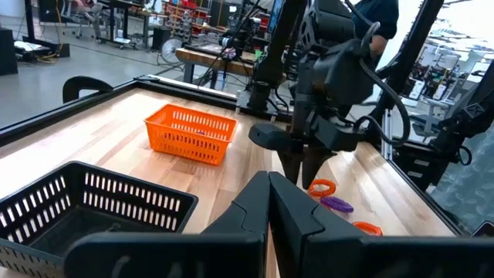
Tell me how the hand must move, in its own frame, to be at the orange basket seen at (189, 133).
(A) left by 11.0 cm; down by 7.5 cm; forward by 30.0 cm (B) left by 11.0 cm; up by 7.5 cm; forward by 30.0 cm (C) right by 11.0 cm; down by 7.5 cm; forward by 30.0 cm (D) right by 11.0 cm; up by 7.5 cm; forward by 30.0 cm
(A)
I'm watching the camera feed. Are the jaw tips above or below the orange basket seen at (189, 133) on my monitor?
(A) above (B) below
(B)
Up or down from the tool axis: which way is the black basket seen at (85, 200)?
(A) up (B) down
(B)
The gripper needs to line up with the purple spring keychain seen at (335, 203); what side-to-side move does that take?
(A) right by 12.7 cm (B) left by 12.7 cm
(A)
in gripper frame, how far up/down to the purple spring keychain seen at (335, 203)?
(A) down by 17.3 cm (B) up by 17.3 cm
(A)
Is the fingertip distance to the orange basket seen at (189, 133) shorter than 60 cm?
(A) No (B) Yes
(B)
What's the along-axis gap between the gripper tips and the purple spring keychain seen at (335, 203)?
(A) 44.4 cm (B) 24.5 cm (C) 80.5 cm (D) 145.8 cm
(B)
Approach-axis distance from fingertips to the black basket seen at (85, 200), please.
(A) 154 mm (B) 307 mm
(A)
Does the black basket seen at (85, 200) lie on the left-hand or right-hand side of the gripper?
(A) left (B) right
(A)
